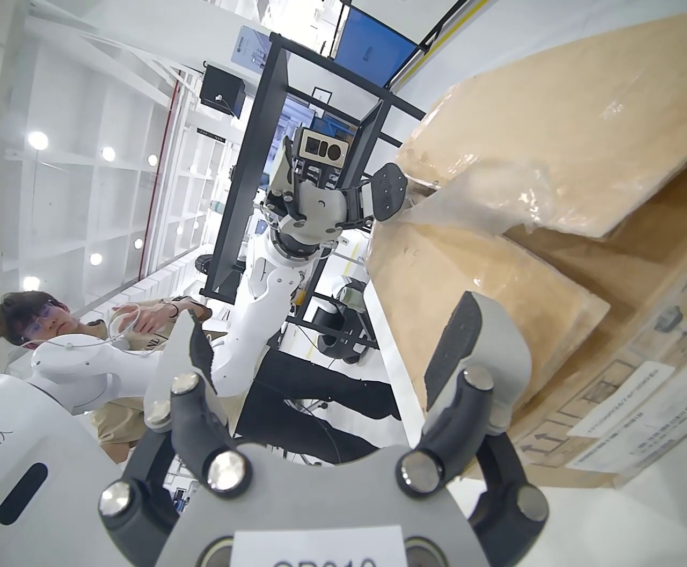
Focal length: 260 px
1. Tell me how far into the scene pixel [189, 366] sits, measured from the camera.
8.4cm, roughly.
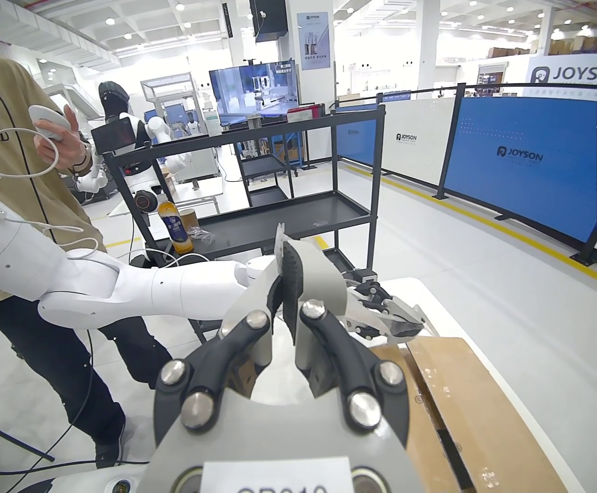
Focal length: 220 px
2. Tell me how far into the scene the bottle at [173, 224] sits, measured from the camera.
71.8cm, roughly.
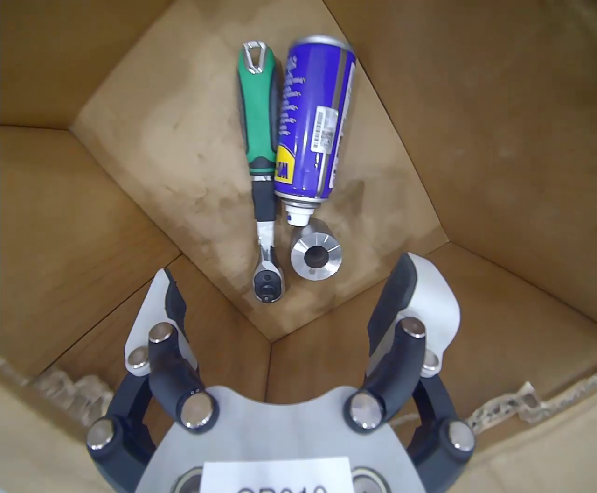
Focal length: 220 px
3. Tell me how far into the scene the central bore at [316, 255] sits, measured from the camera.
18.6cm, roughly.
